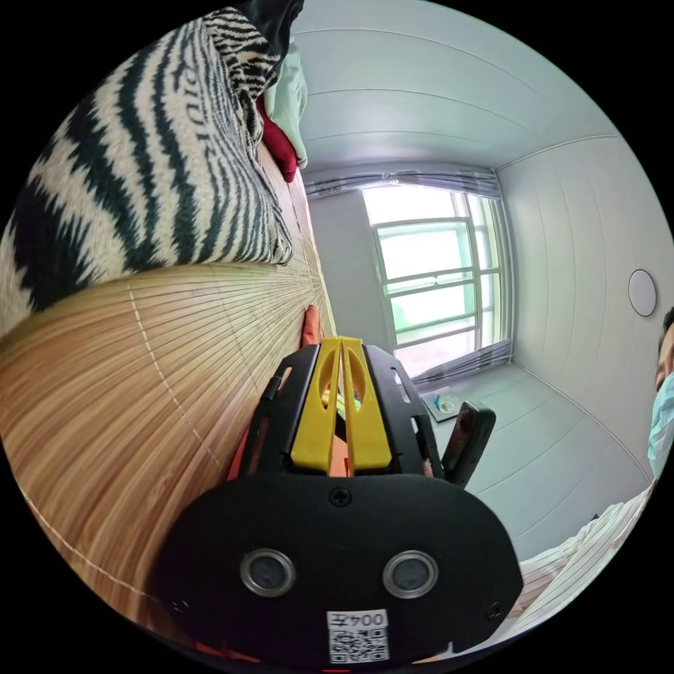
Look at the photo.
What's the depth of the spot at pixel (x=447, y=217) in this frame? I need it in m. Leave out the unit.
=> 2.19
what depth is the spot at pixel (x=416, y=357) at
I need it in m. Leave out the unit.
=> 2.78
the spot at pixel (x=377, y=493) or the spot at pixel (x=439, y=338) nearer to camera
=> spot at pixel (x=377, y=493)
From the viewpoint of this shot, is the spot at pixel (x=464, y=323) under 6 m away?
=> yes
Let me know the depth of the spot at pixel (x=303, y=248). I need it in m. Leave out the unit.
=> 0.63
